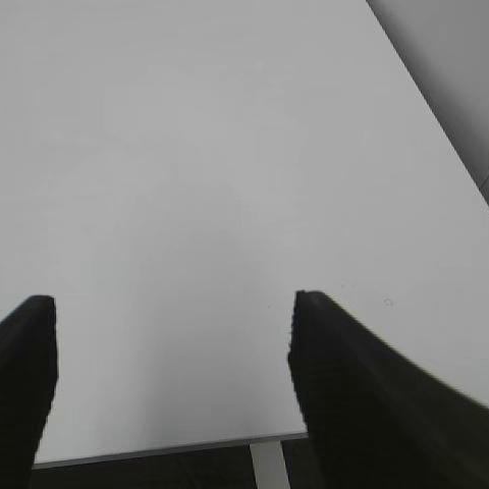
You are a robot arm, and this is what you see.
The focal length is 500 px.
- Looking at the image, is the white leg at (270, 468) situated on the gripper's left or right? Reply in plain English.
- Horizontally, the white leg at (270, 468) is offset from the gripper to the right.
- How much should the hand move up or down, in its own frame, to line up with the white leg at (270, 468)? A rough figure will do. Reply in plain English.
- The TCP, moving up or down in the end effector's frame to center on the white leg at (270, 468), needs to go 0.20 m down.
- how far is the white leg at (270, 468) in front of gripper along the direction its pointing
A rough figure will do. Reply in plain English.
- The forward distance from the fingertips along the gripper's axis to the white leg at (270, 468) is 0.12 m.
